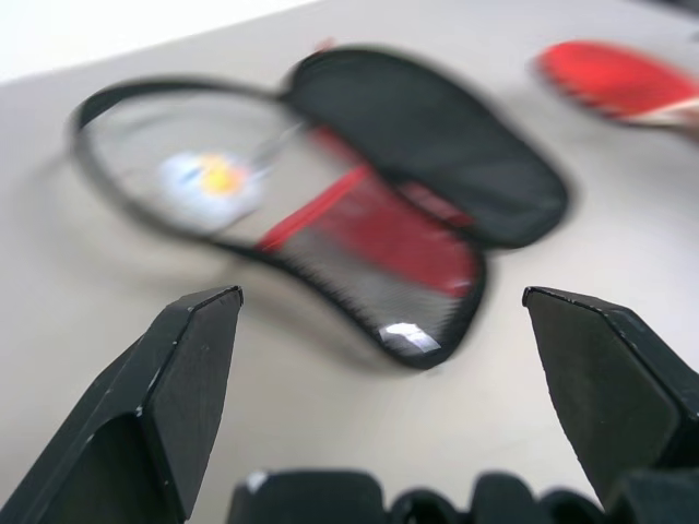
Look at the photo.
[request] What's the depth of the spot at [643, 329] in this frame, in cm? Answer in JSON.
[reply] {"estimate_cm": 7.2}
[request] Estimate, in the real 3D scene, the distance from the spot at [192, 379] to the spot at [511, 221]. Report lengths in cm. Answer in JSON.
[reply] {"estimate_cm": 25.8}
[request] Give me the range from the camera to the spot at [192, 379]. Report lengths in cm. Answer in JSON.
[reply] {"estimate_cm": 7.1}
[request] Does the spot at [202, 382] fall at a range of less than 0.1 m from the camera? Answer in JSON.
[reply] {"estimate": true}
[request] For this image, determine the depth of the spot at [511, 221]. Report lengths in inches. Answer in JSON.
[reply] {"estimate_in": 11.3}
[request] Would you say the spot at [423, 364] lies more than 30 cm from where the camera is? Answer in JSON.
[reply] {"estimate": false}
